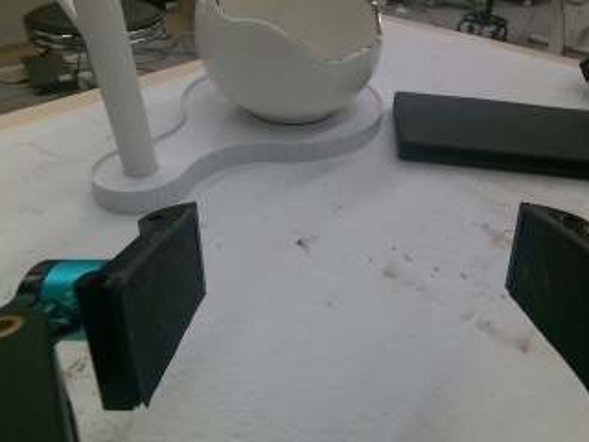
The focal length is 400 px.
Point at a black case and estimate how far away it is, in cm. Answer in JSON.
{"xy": [473, 133], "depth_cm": 30.1}
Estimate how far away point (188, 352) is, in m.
0.17
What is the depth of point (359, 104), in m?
0.34
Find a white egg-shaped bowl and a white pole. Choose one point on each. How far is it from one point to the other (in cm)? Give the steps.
White egg-shaped bowl: at (289, 50), depth: about 24.1 cm
White pole: at (115, 67), depth: about 20.3 cm
Gap across the image: about 9.0 cm
Depth gap = 24.1 - 20.3 = 3.8 cm
Total distance = sqrt(gap across the image^2 + depth gap^2) = sqrt(9.0^2 + 3.8^2) = 9.8 cm
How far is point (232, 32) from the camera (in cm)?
24.1
